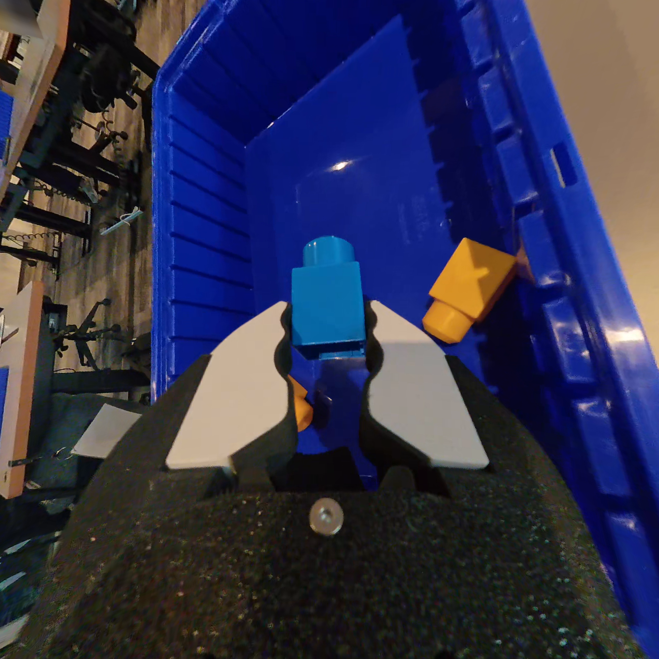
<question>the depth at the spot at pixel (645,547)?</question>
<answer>2.9 inches</answer>
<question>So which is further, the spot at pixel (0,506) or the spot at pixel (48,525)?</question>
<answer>The spot at pixel (48,525)</answer>
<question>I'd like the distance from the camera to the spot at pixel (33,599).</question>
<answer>109.1 inches</answer>
